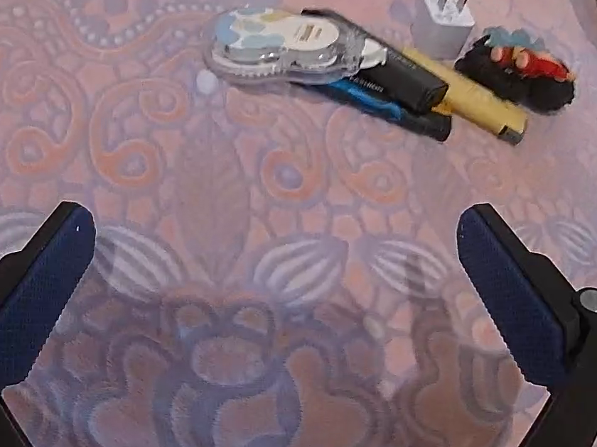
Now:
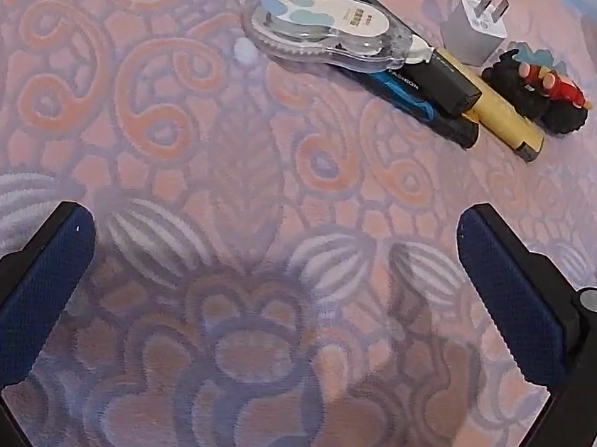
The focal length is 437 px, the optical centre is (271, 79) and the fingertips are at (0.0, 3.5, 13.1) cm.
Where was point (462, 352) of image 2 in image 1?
[450, 344]
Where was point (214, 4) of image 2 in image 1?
[177, 43]
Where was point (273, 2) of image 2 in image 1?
[227, 32]
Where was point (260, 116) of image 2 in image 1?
[224, 139]
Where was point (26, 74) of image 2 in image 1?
[11, 128]
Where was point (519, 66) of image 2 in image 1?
[491, 51]
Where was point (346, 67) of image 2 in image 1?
[304, 81]
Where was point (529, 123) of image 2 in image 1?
[511, 105]
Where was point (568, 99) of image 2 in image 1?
[548, 75]
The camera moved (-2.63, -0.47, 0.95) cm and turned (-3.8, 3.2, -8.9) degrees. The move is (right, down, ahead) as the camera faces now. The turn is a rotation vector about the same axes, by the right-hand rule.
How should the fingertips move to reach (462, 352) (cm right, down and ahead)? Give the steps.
Match in image 1: (450, 344)
Lens distortion: too large to triangulate
Estimated depth ~ 12.1 cm
Right of the camera ~ 6.7 cm
Down from the camera ~ 9.6 cm
From the fingertips = (right, down, depth) - fingertips = (6.7, 9.6, 12.1) - (0.0, 3.5, 13.1) = (6.7, 6.1, -1.0) cm
Is that point where the fingertips would close? no
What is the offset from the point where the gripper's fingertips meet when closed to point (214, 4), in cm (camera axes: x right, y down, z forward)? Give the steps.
Match in image 1: (177, 43)
Lens distortion: small
With the camera's turn undone = (177, 43) rotated by (3.8, -3.2, 8.9) degrees = (159, -3)
Shift in x = 159 - 214 = -55 px
Pixels from centre = 159 - 271 = -112 px
Depth = (focal length * move right - pixels from centre * move ahead) / shift = (437 * (-2.63) - (-112) * 0.95) / (-55) = (-1149.31 - (-106.4)) / (-55) = -1042.91 / (-55) = 19.0 cm
Right of the camera = (x - centre x) * depth / focal length = (214 - 271) * 19.0 / 437 = -2.5 cm
Down from the camera = (y - centre y) * depth / focal length = (4 - 79) * 19.0 / 437 = -3.3 cm
From the fingertips = (right, down, depth) - fingertips = (-2.5, -3.3, 19.0) - (0.0, 3.5, 13.1) = (-2.5, -6.8, 5.9) cm
Is that point where the fingertips would close? no
